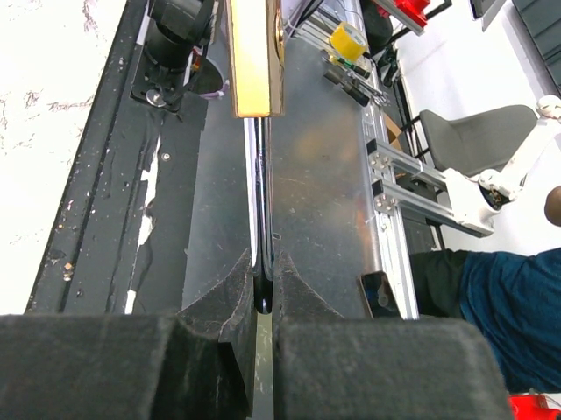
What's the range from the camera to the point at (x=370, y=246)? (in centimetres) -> 66.6 cm
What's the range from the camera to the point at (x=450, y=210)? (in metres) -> 0.844 m
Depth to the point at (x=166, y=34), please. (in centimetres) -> 48.9 cm
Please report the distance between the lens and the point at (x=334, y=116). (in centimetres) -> 76.1 cm
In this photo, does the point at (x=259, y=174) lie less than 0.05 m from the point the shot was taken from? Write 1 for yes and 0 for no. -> 0
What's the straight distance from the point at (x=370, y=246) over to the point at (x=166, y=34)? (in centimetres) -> 49.7 cm
